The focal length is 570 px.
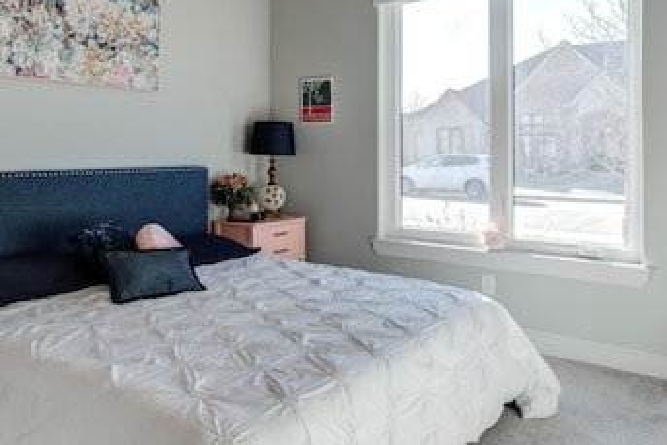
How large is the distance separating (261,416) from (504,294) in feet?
8.20

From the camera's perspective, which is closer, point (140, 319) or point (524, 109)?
point (140, 319)

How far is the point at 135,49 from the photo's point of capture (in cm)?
328

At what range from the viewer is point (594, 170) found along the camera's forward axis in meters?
3.35

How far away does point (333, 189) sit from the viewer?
4201mm

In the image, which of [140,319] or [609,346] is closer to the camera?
[140,319]

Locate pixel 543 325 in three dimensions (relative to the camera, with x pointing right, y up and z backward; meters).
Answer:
(1.21, -0.57, -3.57)

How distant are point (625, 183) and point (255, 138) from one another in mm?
2336

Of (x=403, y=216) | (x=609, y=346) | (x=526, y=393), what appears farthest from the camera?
(x=403, y=216)

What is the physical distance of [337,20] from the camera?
13.2 feet

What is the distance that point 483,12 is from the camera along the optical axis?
11.7 feet

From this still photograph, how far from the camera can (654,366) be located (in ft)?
10.8

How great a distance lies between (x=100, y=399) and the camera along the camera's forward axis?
1.59m

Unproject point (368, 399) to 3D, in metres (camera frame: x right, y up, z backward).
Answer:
(0.09, -0.50, -1.73)

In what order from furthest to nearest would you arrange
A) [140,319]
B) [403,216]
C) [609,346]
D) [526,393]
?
[403,216] > [609,346] > [526,393] > [140,319]

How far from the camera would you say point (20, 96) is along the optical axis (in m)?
2.77

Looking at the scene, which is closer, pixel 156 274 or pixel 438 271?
pixel 156 274

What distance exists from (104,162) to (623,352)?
10.2 feet

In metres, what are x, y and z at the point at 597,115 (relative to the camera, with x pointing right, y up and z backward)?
(1.47, 0.62, -3.30)

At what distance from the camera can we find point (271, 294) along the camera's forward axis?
8.42 ft

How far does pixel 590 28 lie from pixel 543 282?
1490mm

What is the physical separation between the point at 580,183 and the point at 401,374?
2.04 metres

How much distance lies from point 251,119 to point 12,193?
1.97 meters
